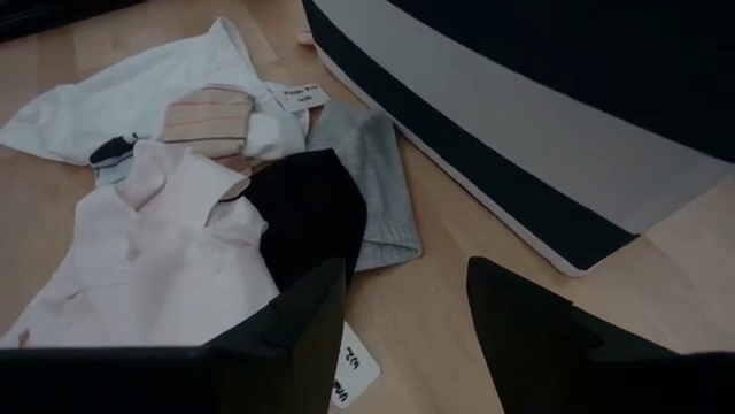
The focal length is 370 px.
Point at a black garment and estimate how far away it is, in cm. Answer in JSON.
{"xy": [302, 191], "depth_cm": 27.2}
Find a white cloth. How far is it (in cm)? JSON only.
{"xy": [103, 108], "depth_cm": 37.3}
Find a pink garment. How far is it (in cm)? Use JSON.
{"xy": [162, 280], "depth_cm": 23.2}
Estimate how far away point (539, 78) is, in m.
0.166
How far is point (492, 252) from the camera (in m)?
0.285
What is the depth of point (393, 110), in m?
0.326
